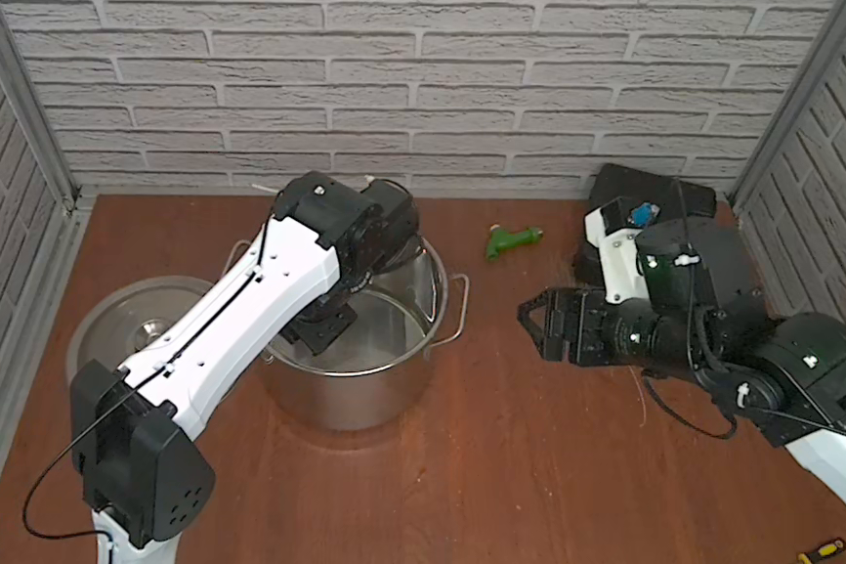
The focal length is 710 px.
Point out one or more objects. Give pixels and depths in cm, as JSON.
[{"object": "green plastic tap", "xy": [499, 239], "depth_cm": 115.5}, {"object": "yellow handled screwdriver", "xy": [803, 563], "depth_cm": 84.5}]
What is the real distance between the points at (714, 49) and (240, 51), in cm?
70.2
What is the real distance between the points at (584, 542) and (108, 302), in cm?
75.0
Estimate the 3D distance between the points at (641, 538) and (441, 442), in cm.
27.0
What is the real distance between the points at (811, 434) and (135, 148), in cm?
105.9
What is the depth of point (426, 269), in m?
0.894
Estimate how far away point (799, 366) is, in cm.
45.2
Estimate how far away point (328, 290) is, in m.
0.575
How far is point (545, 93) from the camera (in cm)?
111.3
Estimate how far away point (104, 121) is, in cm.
115.8
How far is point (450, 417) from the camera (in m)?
0.971
